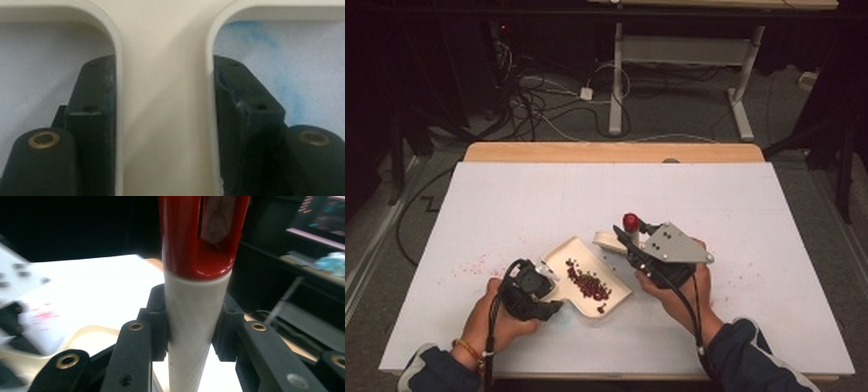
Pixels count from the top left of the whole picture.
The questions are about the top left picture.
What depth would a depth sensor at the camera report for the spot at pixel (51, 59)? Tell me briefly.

Somewhere near 108 mm.

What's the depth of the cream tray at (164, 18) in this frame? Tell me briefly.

Somewhere near 104 mm.

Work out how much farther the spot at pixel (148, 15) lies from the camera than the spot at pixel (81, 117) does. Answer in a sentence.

The spot at pixel (148, 15) is 36 mm farther back.

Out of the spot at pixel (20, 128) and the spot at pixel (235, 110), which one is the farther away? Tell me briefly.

The spot at pixel (20, 128), by depth.

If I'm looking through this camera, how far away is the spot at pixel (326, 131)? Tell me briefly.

73 mm.

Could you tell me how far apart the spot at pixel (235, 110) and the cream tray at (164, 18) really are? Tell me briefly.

42 mm or so.

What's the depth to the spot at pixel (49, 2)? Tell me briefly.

Close to 83 mm.

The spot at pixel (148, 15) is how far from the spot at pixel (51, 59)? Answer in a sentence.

I get 33 mm.

